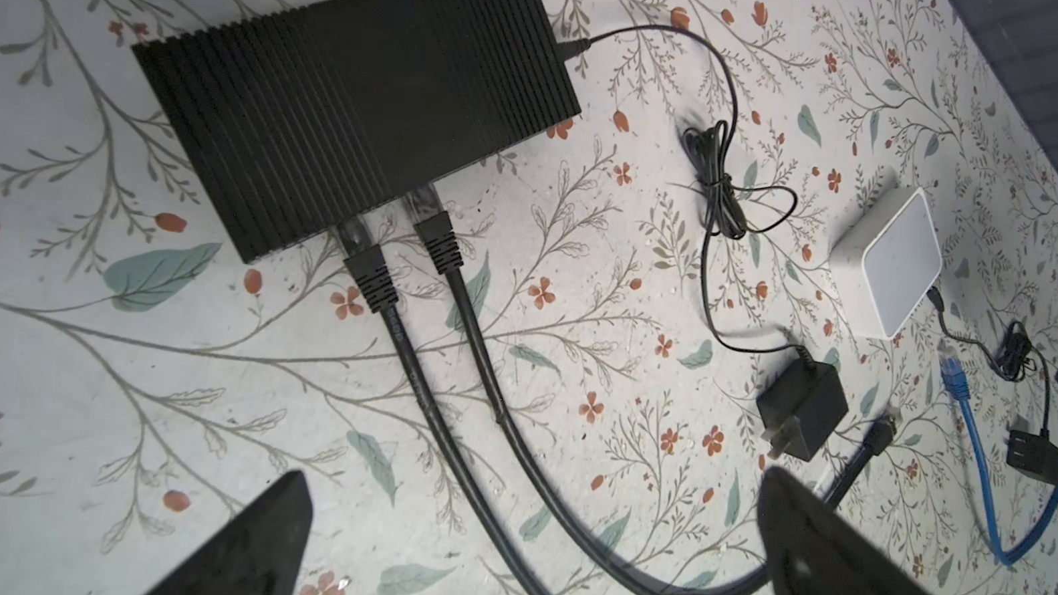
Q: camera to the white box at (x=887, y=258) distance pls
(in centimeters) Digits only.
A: 32.4
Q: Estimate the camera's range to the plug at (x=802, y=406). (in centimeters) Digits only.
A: 27.1
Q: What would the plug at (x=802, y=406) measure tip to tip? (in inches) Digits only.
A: 2.4
